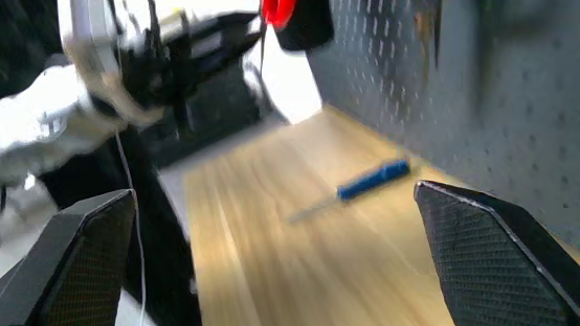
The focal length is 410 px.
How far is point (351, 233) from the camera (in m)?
0.418
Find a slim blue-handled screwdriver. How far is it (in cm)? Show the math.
Pixel: (389, 171)
Opposite edges: (289, 217), (409, 163)
Span in pixels = sqrt((409 - 289)**2 + (217 - 163)**2) = 132 px
True span ~ 14.9 cm
Depth = focal length * true span / span in pixels = 410 * 14.9 / 132 = 46.3 cm
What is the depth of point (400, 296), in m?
0.328
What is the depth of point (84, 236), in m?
0.072
